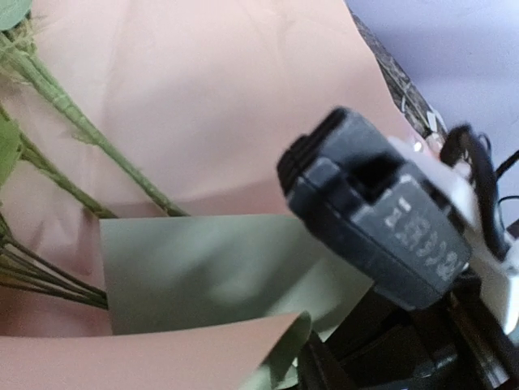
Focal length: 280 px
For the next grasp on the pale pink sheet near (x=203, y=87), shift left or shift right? left
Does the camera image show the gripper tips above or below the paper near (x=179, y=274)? Below.
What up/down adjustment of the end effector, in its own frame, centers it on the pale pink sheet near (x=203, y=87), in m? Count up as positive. 0.082
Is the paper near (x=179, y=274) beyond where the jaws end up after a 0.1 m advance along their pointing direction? No.
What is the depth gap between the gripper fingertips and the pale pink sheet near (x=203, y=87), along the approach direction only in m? 0.141
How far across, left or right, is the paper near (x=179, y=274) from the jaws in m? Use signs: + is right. -0.041
